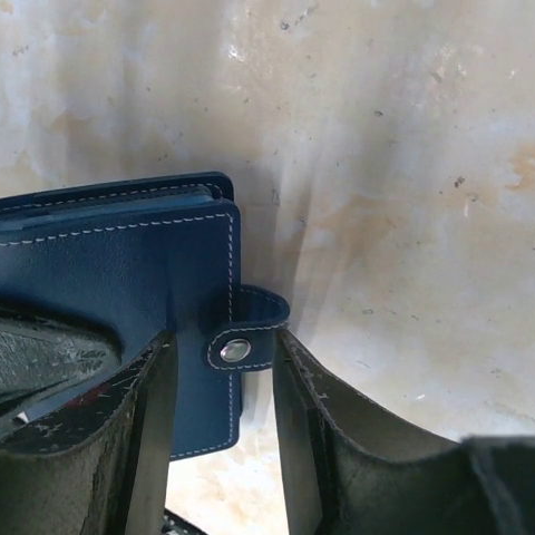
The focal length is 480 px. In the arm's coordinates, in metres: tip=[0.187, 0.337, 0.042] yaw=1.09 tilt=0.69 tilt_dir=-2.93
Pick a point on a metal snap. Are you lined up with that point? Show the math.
Metal snap: pixel (235, 350)
Where the gripper would land, going straight down: (224, 337)
Gap right in the image ≈ 0.004 m
Gap up in the image ≈ -0.005 m
Image right, in the arm's axes = (cos(yaw), sin(yaw)) = (cos(1.09), sin(1.09)) = (0.462, 0.887)
Image up, in the arm's axes = (-sin(yaw), cos(yaw)) = (-0.887, 0.462)
Move = gap right × image right + gap up × image up = 0.004 × (0.462, 0.887) + (-0.005) × (-0.887, 0.462) = (0.006, 0.001) m
Goal = tip + move = (0.187, 0.337) + (0.006, 0.001) = (0.193, 0.338) m
Distance to move = √(0.006² + 0.001²) = 0.006 m
Lined up (within 0.02 m)? 0.006 < 0.02, so yes
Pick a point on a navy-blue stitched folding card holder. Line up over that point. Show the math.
Navy-blue stitched folding card holder: pixel (114, 253)
Where the gripper would land, going straight down: (224, 337)
Gap right in the image ≈ -0.025 m
Gap up in the image ≈ 0.028 m
Image right, in the arm's axes = (cos(yaw), sin(yaw)) = (cos(1.09), sin(1.09)) = (0.462, 0.887)
Image up, in the arm's axes = (-sin(yaw), cos(yaw)) = (-0.887, 0.462)
Move = gap right × image right + gap up × image up = -0.025 × (0.462, 0.887) + 0.028 × (-0.887, 0.462) = (-0.036, -0.009) m
Goal = tip + move = (0.187, 0.337) + (-0.036, -0.009) = (0.151, 0.328) m
Distance to move = √((-0.036)² + (-0.009)²) = 0.037 m
Lined up before moving (within 0.02 m)? 0.037 ≥ 0.02, so no
